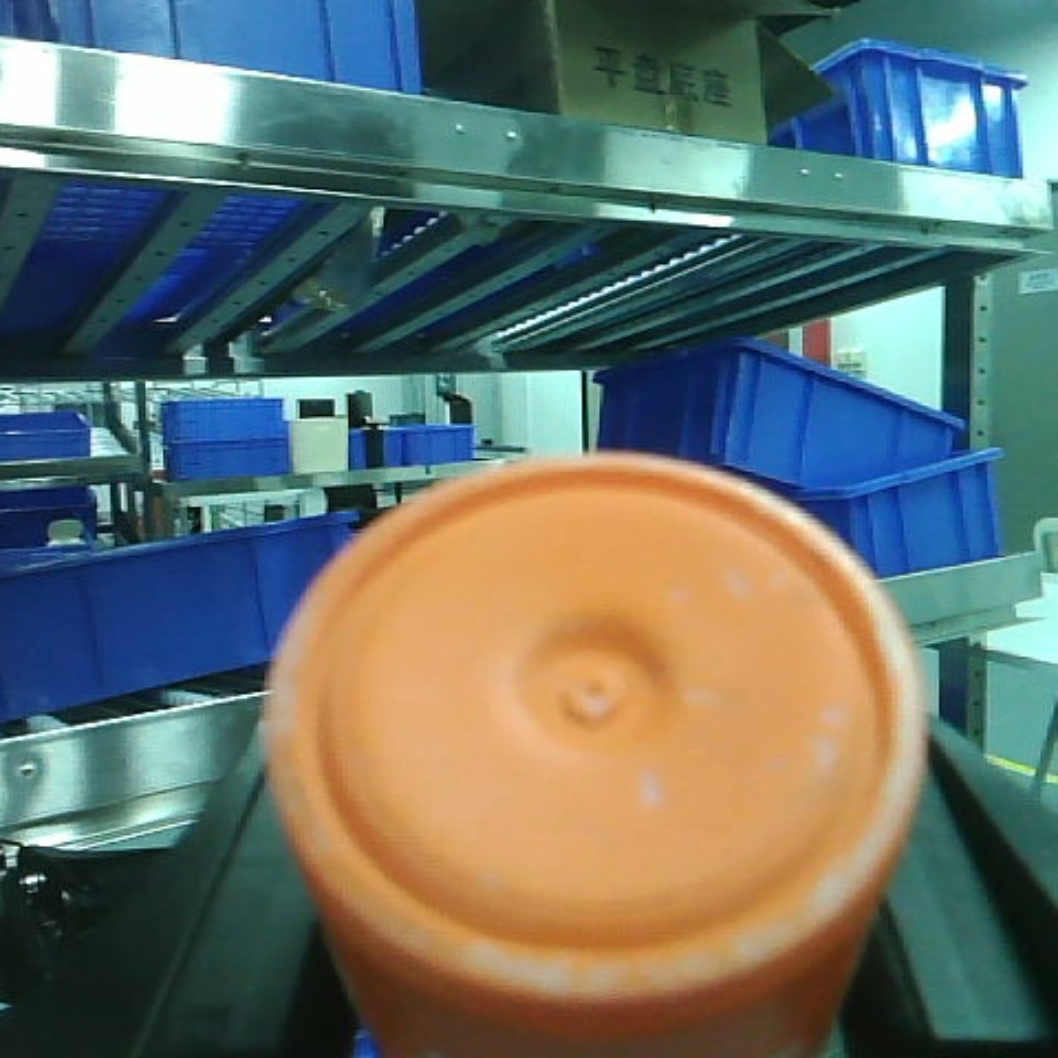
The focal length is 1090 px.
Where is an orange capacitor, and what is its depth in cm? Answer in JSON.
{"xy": [594, 728], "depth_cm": 7.8}
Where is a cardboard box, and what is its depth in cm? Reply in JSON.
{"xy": [653, 62], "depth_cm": 131.0}
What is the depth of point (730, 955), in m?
0.067
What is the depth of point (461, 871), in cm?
7.1
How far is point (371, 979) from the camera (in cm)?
7.5
